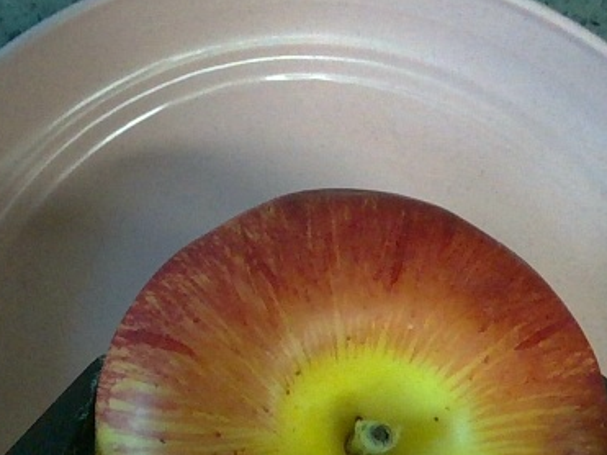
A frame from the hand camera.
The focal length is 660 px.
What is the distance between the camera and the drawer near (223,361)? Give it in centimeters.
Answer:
No drawer visible
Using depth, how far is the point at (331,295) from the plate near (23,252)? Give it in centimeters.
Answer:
9.5
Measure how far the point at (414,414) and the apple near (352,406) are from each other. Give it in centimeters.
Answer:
0.7
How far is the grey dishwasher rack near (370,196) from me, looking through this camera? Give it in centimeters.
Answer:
No grey dishwasher rack visible
